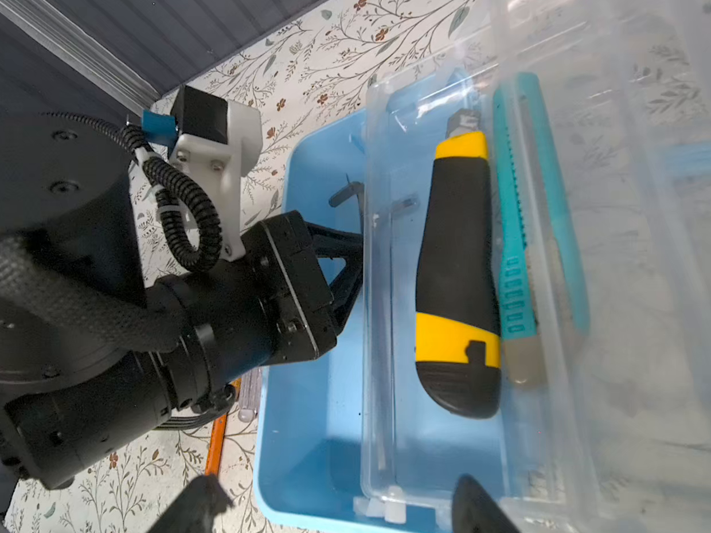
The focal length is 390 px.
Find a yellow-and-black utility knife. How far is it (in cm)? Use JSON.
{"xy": [458, 253], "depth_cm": 19.1}
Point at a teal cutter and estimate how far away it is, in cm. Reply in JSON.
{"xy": [517, 211], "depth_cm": 18.6}
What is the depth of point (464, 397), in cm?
16.7
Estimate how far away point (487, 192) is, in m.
0.198
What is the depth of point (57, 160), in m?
0.105
